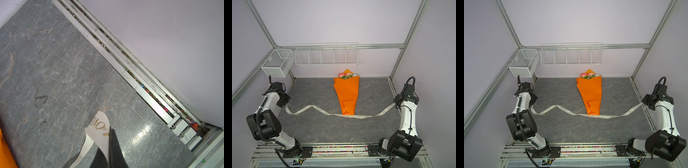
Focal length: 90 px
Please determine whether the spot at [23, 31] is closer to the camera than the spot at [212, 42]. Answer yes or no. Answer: no
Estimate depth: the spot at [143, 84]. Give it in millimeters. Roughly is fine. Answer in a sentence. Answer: In camera coordinates, the spot at [143, 84] has a depth of 299 millimetres.
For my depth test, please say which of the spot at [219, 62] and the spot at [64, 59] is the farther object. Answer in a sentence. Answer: Of the spot at [219, 62] and the spot at [64, 59], the one sitting further away is the spot at [64, 59].
